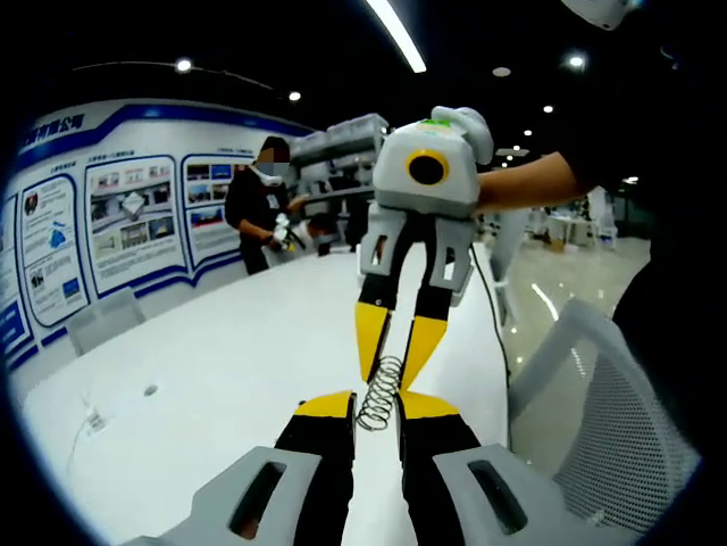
**Question:** dist pixel (x=524, y=398) to pixel (x=328, y=328)? (Unit: centimeters)
**Answer:** 44.2 cm

**Question:** Give the 3D distance separating pixel (x=176, y=269) and pixel (x=562, y=254). (Unit: centimeters)
**Answer:** 558.2 cm

**Question:** Depth estimate for pixel (x=176, y=269), please. (Unit: centimeters)
**Answer:** 163.8 cm

**Question:** At what distance from the camera does pixel (x=379, y=174) appear? (Unit: centimeters)
**Answer:** 15.7 cm

